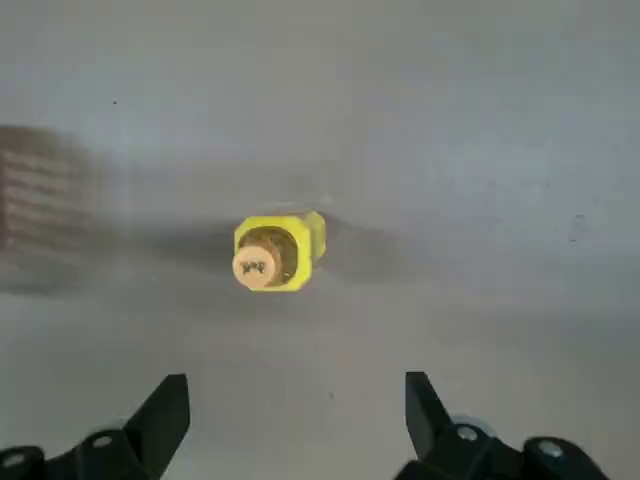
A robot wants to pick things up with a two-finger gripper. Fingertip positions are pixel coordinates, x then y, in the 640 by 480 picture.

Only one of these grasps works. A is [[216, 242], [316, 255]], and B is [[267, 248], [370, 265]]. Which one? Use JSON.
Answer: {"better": "A", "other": "finger_hits_object"}

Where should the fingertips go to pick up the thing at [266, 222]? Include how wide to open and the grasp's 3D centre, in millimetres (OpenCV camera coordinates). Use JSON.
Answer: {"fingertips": [[226, 288], [312, 233]], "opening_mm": 79, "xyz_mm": [-39, 15, 291]}

